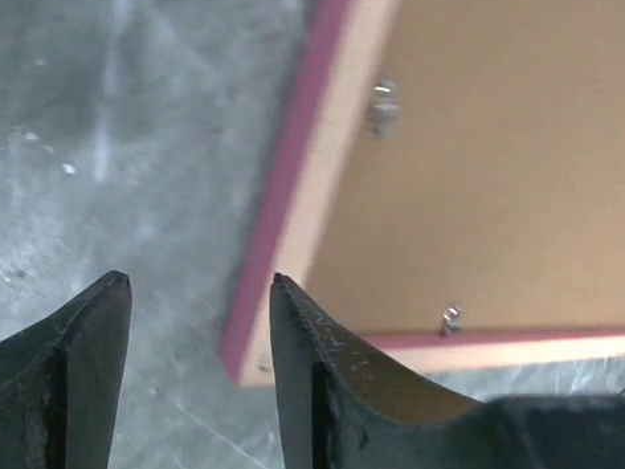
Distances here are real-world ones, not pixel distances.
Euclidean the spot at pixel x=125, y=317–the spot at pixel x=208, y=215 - 0.07 m
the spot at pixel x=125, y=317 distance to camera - 0.14 m
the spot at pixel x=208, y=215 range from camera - 0.21 m
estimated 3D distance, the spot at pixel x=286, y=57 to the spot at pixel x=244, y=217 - 0.06 m
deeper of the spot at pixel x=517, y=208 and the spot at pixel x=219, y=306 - the spot at pixel x=517, y=208
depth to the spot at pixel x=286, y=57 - 0.20 m
